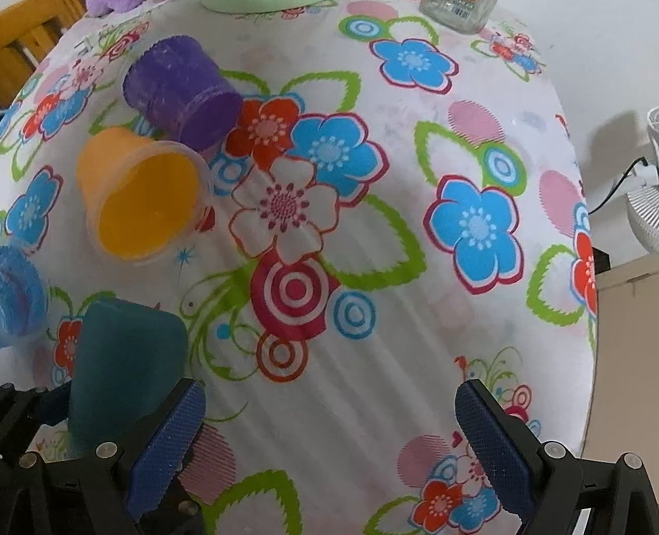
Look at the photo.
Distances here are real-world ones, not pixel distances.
The direct distance between the point at [354, 304] and the point at [500, 180] works out to 15.1 cm.
Weighing the point at [500, 180] against the point at [530, 366] for camera distance, the nearer is the point at [530, 366].
The actual distance between the point at [273, 211] and the point at [530, 366] is close to 20.0 cm.
The point at [314, 244] is at a depth of 19.1 cm.
The z-distance from the camera to the point at [459, 149] is 21.9 cm.
From the lens, the point at [354, 304] is about 18.3 cm away.
